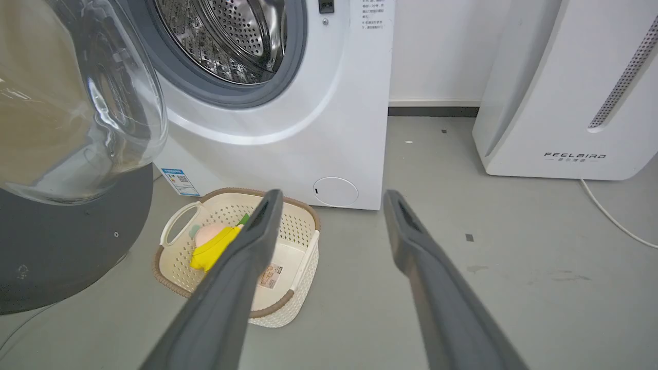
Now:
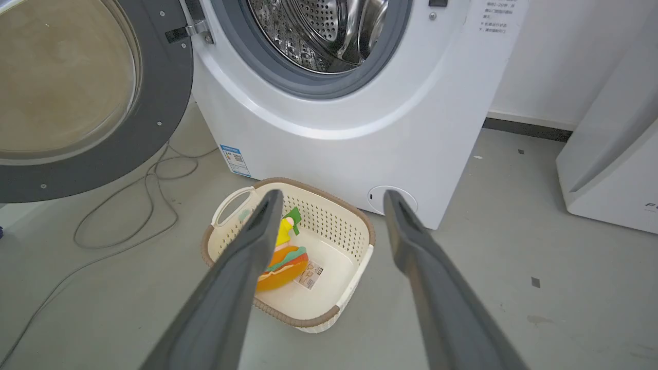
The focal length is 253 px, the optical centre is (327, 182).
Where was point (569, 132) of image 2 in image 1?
[477, 108]
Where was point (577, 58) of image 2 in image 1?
[471, 45]
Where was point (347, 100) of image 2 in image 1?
[273, 105]
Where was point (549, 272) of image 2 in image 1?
[479, 227]
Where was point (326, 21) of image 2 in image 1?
[250, 38]
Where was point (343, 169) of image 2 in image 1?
[284, 170]
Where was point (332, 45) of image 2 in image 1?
[260, 60]
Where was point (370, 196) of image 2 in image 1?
[315, 191]
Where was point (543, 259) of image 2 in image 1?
[472, 217]
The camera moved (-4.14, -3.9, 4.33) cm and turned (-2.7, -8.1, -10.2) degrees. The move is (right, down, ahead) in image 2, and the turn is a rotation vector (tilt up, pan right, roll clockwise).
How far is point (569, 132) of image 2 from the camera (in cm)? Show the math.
Same point in image 1: (477, 108)
Lens distortion: too large to triangulate
Depth: about 77.2 cm
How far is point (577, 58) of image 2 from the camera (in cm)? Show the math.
Same point in image 1: (471, 45)
Lens distortion: too large to triangulate
Depth: about 64.3 cm
